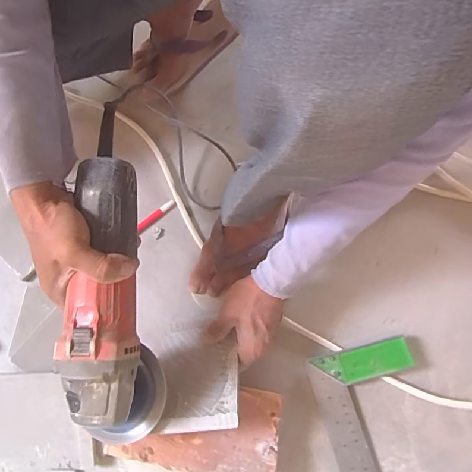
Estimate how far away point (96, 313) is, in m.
0.306
